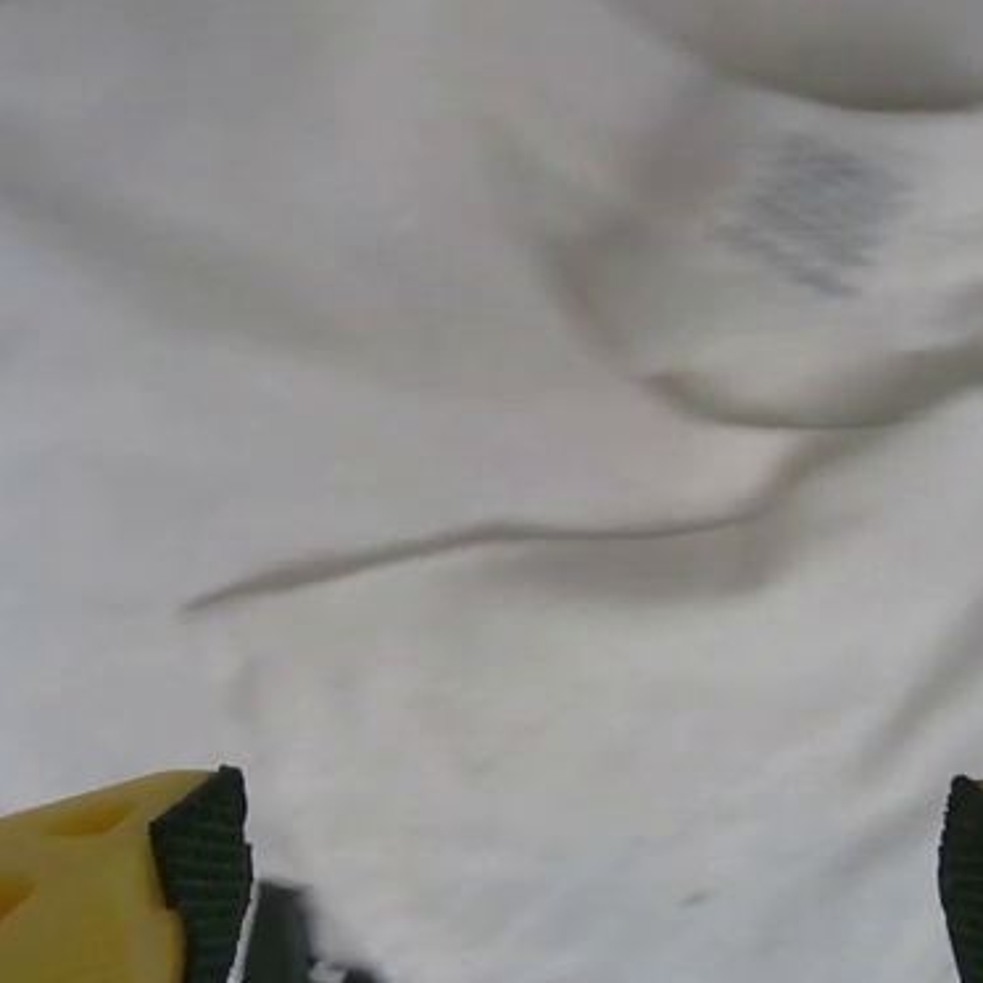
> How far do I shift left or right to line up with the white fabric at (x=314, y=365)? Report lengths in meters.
To line the gripper up with the white fabric at (x=314, y=365), it needs to move 0.059 m left.
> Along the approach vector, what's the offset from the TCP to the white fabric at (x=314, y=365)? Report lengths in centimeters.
The axial distance from the jaws to the white fabric at (x=314, y=365) is 13.2 cm.
